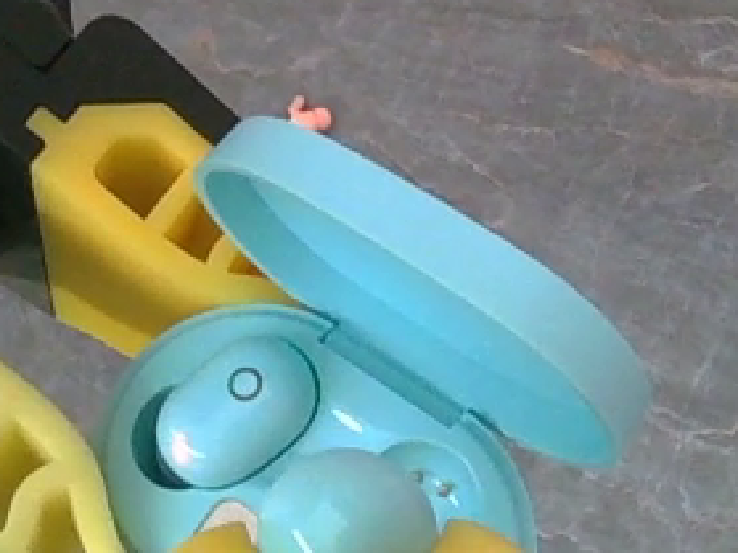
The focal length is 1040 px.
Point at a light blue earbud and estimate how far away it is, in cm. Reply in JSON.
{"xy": [236, 414], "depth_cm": 12.7}
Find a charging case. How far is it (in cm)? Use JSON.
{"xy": [448, 345], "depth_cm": 13.6}
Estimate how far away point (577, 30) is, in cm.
52.5
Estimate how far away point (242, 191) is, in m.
0.127
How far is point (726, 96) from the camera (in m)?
0.479
